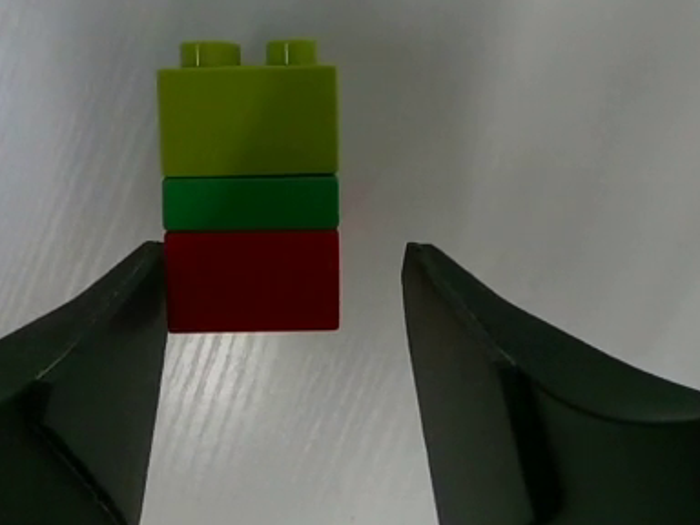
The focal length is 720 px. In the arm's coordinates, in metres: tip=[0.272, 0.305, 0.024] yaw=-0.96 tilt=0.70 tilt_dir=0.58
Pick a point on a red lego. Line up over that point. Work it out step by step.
Red lego: pixel (234, 281)
Going straight down, the gripper lands at: (284, 266)
Offset right in the picture ≈ -0.009 m
Offset up in the picture ≈ 0.003 m
Picture right, in the arm's axes = (cos(yaw), sin(yaw)) = (cos(-0.96), sin(-0.96)) = (0.574, -0.819)
Picture up, in the arm's axes = (-sin(yaw), cos(yaw)) = (0.819, 0.574)
Move = offset right × picture right + offset up × picture up = -0.009 × (0.574, -0.819) + 0.003 × (0.819, 0.574) = (-0.003, 0.009) m
Target = tip + move = (0.272, 0.305) + (-0.003, 0.009) = (0.269, 0.314) m
Distance to move = √((-0.003)² + 0.009²) = 0.009 m
Lined up before moving (within 0.02 m)? 0.009 < 0.02, so yes
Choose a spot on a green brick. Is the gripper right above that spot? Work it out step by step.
Green brick: pixel (197, 203)
Going straight down, the gripper lands at: (284, 266)
Offset right in the picture ≈ -0.015 m
Offset up in the picture ≈ 0.018 m
Picture right, in the arm's axes = (cos(yaw), sin(yaw)) = (cos(-0.96), sin(-0.96)) = (0.574, -0.819)
Picture up, in the arm's axes = (-sin(yaw), cos(yaw)) = (0.819, 0.574)
Move = offset right × picture right + offset up × picture up = -0.015 × (0.574, -0.819) + 0.018 × (0.819, 0.574) = (0.006, 0.023) m
Target = tip + move = (0.272, 0.305) + (0.006, 0.023) = (0.278, 0.328) m
Distance to move = √(0.006² + 0.023²) = 0.024 m
Lined up (within 0.02 m)? 0.024 ≥ 0.02, so no
